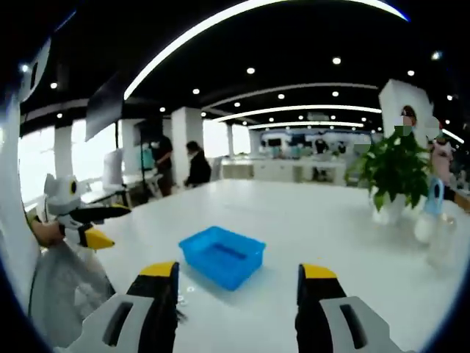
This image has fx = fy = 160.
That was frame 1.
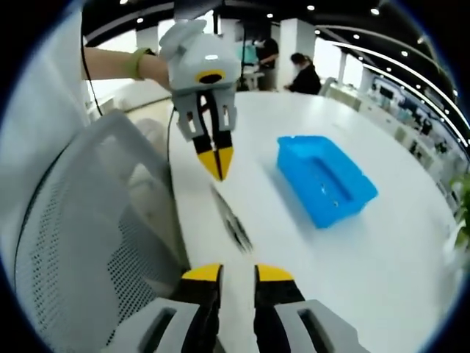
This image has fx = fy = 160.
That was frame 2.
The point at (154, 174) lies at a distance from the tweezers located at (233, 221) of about 0.16 meters.
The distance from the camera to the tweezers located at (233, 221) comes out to 0.21 meters.
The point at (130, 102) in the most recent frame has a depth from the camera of 2.88 meters.
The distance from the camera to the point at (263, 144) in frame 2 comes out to 0.34 meters.
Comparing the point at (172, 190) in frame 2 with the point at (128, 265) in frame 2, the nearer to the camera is the point at (128, 265) in frame 2.
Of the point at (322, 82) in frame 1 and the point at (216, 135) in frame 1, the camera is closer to the point at (322, 82) in frame 1.
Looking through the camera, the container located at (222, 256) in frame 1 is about 0.40 meters away.
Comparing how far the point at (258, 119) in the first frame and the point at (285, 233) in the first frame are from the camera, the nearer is the point at (285, 233) in the first frame.
